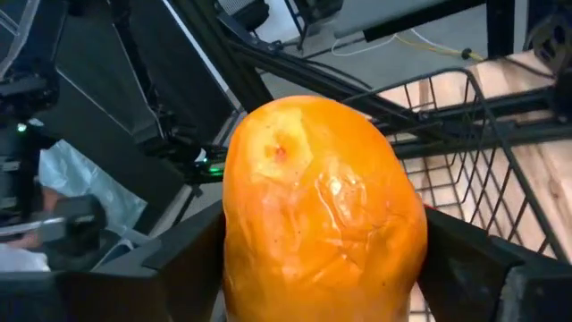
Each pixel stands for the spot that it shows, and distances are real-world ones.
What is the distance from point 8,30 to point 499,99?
2.169 metres

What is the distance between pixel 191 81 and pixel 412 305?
8.186ft

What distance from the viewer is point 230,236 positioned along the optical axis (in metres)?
0.082

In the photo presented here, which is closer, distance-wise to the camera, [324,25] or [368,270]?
[368,270]

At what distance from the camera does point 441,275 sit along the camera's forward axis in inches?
3.11

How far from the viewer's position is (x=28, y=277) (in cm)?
3.6

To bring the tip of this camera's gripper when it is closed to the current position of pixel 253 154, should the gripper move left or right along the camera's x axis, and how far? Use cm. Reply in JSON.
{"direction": "left", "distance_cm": 2.1}

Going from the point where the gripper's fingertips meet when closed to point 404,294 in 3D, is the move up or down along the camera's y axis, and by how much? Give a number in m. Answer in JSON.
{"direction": "down", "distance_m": 0.017}

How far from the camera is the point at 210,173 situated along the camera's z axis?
59.3 centimetres

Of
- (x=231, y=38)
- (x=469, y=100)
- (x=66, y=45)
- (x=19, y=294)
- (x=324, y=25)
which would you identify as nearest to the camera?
(x=19, y=294)

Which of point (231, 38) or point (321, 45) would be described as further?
point (321, 45)

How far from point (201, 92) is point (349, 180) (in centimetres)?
264.9

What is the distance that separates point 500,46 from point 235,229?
128.0 cm

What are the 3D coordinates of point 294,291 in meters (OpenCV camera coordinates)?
(0.001, 0.031, 0.069)

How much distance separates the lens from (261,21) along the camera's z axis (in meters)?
3.046

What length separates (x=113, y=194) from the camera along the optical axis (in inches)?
70.39

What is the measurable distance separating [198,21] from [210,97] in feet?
7.894

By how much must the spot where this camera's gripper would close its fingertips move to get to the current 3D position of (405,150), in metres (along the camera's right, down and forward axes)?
(0.144, -0.034, 0.284)

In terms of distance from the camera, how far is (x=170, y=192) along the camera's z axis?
217.3 cm

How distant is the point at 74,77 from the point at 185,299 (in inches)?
83.59

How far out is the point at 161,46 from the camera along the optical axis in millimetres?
2195

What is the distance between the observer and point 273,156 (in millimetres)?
80

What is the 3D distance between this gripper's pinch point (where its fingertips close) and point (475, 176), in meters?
0.306

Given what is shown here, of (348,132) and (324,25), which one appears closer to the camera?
(348,132)

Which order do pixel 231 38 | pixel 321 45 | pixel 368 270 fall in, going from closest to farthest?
1. pixel 368 270
2. pixel 231 38
3. pixel 321 45

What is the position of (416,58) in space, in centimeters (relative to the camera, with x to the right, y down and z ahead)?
(82.4, -68.6, 190.7)

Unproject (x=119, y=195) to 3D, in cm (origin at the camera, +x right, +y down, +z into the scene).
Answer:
(-109.3, 21.1, 181.9)
